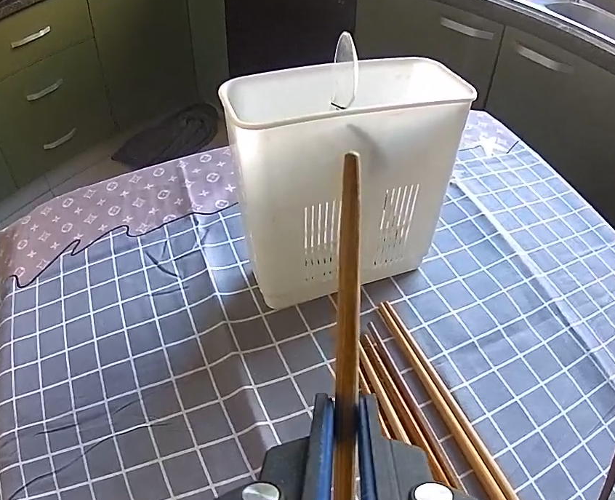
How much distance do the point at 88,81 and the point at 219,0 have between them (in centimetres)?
57.5

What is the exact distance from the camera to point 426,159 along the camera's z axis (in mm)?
267

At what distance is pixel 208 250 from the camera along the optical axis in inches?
14.72

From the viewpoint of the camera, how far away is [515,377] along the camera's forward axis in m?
0.29

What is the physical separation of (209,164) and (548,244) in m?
0.35

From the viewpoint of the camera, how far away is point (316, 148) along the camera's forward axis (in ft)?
0.77

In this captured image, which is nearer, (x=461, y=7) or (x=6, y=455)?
(x=6, y=455)

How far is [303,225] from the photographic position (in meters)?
0.27

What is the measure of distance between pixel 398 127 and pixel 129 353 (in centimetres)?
24.0

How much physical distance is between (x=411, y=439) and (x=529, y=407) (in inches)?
3.58

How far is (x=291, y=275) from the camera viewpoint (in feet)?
1.00

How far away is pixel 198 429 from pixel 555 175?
1.503ft

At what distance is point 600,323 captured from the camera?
0.32 metres

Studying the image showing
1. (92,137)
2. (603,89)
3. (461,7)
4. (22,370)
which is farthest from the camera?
(92,137)

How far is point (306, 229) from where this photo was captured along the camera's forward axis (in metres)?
0.28

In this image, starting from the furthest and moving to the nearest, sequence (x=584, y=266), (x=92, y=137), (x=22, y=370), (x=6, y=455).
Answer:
(x=92, y=137) > (x=584, y=266) > (x=22, y=370) > (x=6, y=455)

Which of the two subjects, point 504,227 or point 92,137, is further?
point 92,137

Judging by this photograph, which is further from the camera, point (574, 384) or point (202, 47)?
point (202, 47)

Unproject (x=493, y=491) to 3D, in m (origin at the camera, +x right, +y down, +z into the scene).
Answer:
(0.113, 0.145, 0.226)

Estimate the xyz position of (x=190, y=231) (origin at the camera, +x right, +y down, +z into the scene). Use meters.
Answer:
(-0.105, -0.018, 0.391)

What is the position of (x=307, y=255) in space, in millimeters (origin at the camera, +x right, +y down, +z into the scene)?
(0, 4, 296)

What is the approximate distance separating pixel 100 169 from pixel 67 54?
0.51m

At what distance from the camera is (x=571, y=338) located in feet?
1.00
